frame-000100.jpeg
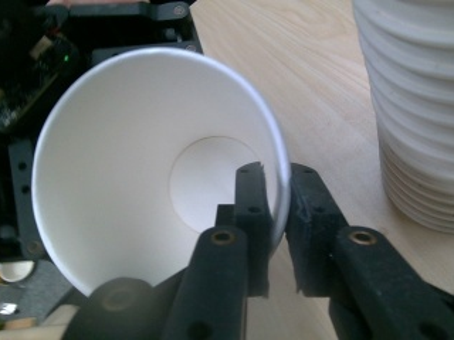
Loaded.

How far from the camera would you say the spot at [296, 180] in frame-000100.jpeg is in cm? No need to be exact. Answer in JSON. {"result_cm": 9}
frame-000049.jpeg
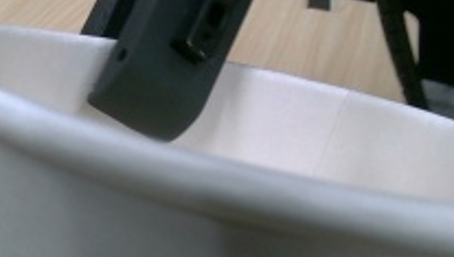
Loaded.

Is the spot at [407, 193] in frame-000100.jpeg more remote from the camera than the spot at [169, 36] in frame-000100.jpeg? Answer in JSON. {"result": true}
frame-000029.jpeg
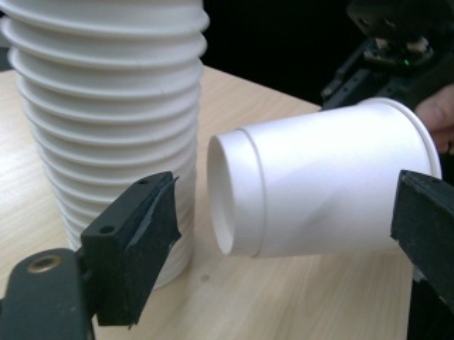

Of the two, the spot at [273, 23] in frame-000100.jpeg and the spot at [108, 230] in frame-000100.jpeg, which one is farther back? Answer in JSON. {"result": "spot at [273, 23] in frame-000100.jpeg"}
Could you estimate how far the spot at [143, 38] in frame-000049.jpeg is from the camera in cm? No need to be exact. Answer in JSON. {"result_cm": 10}
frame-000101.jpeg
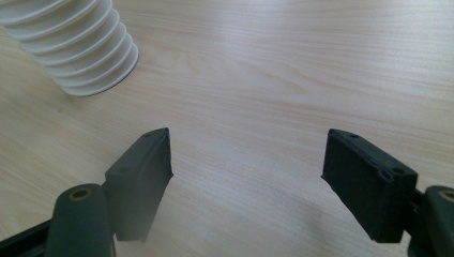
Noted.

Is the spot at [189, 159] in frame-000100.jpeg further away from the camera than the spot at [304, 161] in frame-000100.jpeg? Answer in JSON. {"result": false}
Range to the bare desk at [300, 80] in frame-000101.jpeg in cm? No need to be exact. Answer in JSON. {"result_cm": 19}
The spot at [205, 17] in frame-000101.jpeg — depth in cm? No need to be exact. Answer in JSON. {"result_cm": 27}
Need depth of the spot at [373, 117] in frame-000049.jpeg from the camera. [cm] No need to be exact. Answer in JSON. {"result_cm": 10}
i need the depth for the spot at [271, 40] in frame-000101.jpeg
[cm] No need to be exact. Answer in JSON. {"result_cm": 22}
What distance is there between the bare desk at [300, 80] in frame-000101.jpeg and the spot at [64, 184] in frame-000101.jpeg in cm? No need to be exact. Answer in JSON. {"result_cm": 20}
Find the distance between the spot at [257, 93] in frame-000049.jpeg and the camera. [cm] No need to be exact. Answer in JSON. {"result_cm": 12}
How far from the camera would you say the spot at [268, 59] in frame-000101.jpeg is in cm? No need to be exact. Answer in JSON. {"result_cm": 21}
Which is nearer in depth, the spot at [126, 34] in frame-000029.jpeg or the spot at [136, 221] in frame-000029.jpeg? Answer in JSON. {"result": "spot at [136, 221] in frame-000029.jpeg"}
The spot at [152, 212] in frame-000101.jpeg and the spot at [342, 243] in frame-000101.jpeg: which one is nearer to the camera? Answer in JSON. {"result": "spot at [152, 212] in frame-000101.jpeg"}
